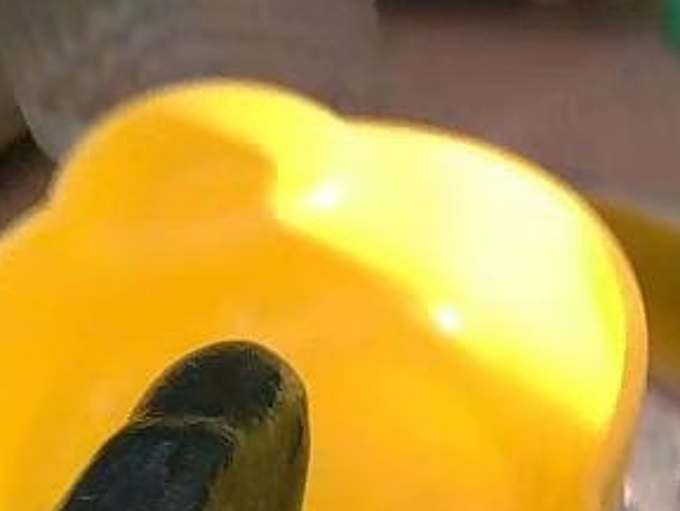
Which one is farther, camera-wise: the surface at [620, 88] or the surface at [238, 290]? surface at [620, 88]
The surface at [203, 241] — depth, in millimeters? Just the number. 191
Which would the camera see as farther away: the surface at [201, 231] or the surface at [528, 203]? surface at [201, 231]
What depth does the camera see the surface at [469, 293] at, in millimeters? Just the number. 180
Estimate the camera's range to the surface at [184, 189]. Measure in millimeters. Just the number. 190
